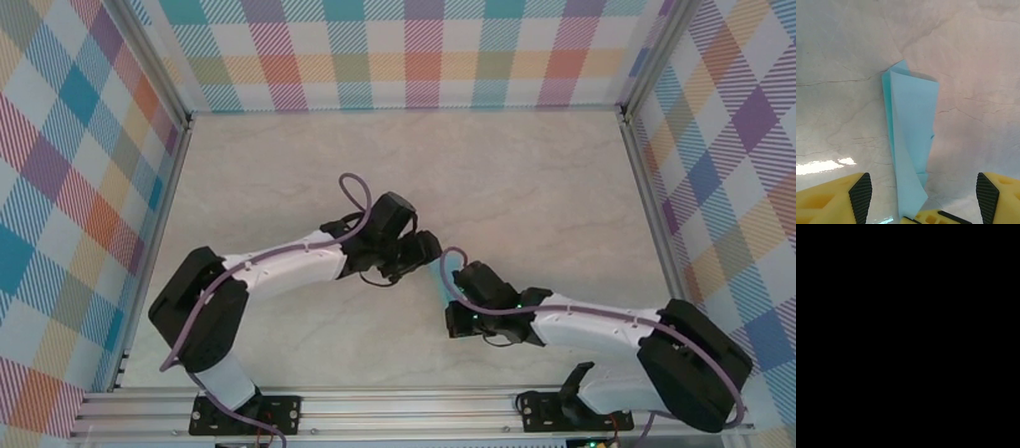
1. How far left or right should I steer the arm to line up with the slim light blue paper plane at x=911, y=135?
Left 1.1 cm.
2. Question for the scene: gripper goes 5.1 cm ahead in its facing direction — is the slim light blue paper plane at x=911, y=135 still beyond it?
1) No
2) Yes
2)
